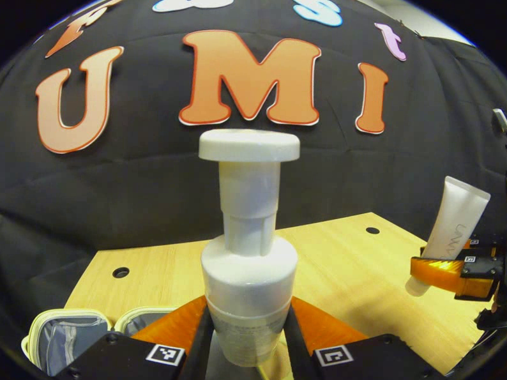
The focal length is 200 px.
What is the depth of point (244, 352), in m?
0.118
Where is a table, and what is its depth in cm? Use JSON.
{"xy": [352, 278], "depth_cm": 46.5}
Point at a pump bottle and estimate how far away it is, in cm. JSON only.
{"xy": [248, 266], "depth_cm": 8.8}
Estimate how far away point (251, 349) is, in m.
0.114
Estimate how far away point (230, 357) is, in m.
0.138
